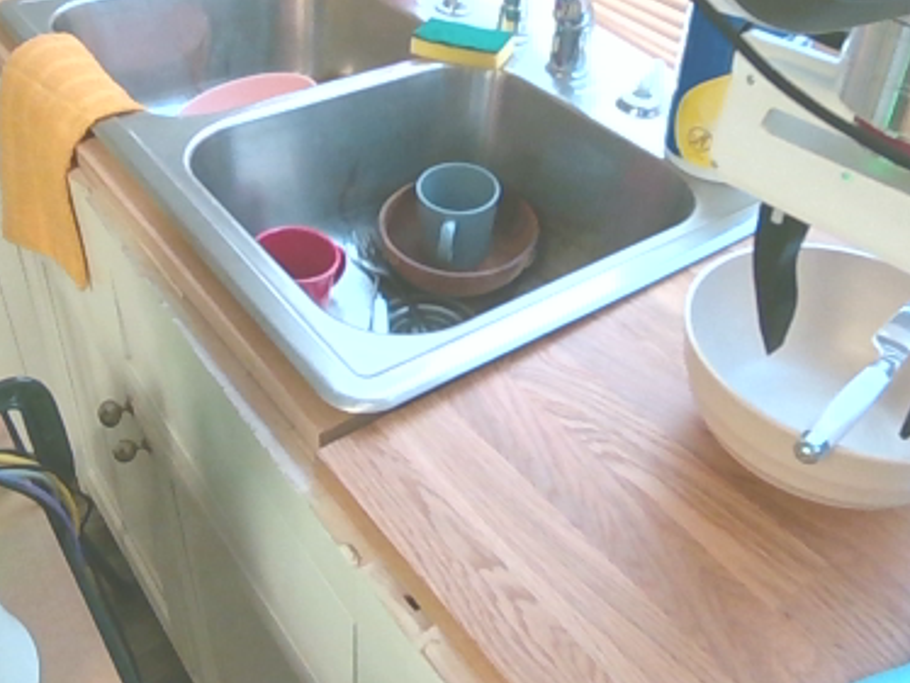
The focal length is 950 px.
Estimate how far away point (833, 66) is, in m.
0.450
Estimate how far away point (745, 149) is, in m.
0.492
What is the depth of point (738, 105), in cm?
48.5
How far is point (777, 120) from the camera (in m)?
0.473
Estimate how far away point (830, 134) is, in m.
0.452
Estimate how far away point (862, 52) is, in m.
0.401
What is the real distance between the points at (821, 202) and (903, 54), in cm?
10.2
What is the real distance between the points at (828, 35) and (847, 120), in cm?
4.2
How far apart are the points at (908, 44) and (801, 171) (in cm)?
10.1
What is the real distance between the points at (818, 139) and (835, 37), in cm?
4.8
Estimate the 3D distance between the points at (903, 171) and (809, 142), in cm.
4.7
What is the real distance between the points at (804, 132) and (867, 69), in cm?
6.7
